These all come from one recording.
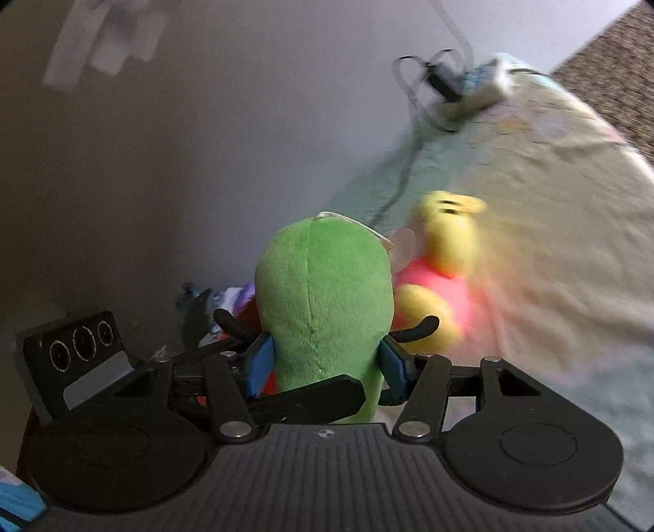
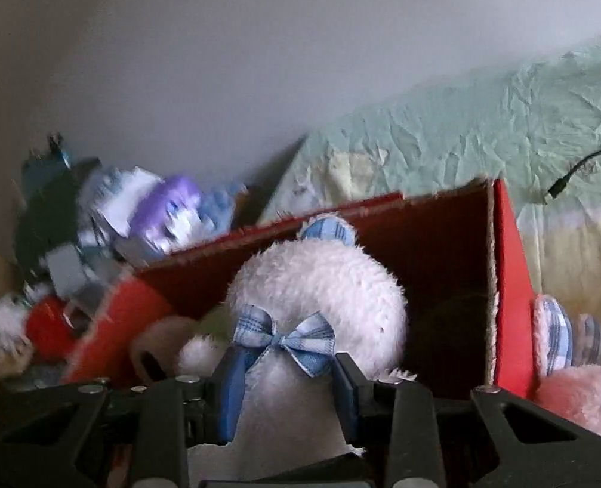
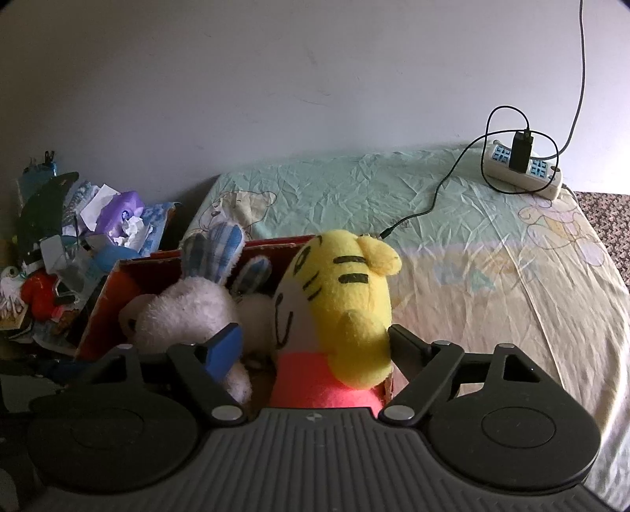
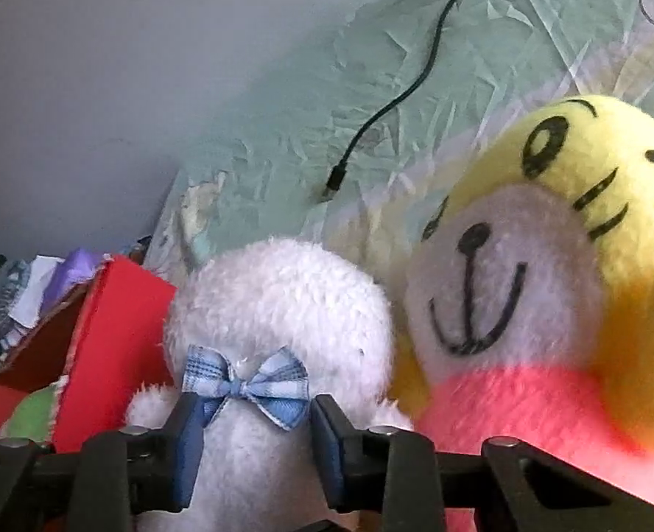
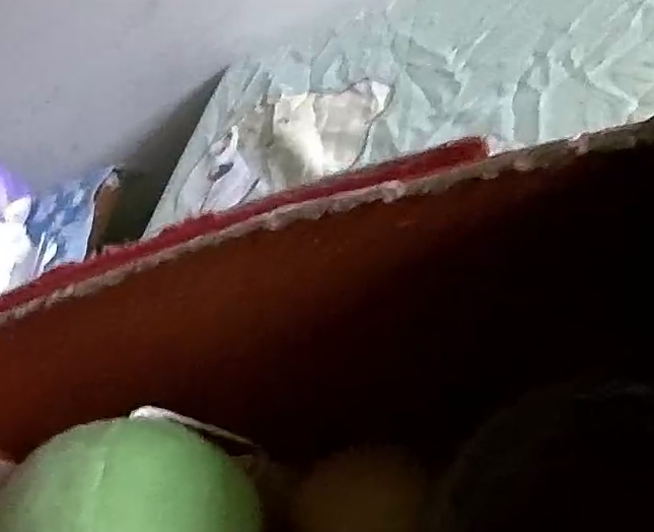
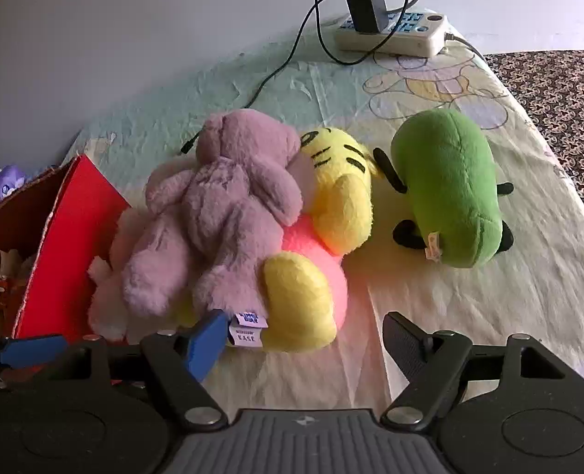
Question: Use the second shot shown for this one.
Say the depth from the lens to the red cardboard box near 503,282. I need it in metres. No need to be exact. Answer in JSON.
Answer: {"result_m": 0.15}

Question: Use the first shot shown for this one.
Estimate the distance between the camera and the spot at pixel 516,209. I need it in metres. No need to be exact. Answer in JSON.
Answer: {"result_m": 0.27}

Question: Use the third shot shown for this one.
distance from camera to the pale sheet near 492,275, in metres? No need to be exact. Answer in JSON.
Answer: {"result_m": 0.34}

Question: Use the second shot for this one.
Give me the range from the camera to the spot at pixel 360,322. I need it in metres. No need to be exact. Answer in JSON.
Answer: {"result_m": 0.14}

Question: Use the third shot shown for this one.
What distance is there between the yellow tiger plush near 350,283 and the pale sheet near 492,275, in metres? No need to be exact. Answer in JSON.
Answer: {"result_m": 0.28}

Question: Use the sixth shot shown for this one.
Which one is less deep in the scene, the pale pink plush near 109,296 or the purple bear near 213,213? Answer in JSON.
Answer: {"result": "purple bear"}

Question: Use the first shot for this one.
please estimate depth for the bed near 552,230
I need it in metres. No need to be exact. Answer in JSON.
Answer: {"result_m": 0.22}

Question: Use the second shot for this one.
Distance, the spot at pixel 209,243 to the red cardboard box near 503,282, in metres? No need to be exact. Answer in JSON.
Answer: {"result_m": 0.20}

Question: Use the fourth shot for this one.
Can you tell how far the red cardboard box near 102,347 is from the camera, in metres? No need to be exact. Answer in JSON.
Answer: {"result_m": 0.23}

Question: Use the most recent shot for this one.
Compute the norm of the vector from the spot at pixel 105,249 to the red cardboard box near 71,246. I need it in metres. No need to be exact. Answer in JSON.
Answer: {"result_m": 0.04}

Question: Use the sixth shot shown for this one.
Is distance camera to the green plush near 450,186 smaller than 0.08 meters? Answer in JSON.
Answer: {"result": false}

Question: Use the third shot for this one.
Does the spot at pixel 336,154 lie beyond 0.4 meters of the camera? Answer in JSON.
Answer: {"result": true}

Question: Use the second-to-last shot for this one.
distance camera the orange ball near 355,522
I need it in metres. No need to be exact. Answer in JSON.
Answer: {"result_m": 0.19}

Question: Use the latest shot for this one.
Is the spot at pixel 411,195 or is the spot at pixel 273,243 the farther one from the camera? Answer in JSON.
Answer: {"result": "spot at pixel 411,195"}

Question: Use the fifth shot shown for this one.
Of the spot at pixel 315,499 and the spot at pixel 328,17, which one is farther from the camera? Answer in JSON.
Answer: {"result": "spot at pixel 328,17"}

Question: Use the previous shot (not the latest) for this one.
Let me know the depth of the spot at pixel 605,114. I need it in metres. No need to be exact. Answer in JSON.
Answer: {"result_m": 0.34}

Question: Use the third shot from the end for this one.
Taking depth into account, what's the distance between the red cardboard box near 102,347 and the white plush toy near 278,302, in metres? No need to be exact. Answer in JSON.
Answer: {"result_m": 0.13}

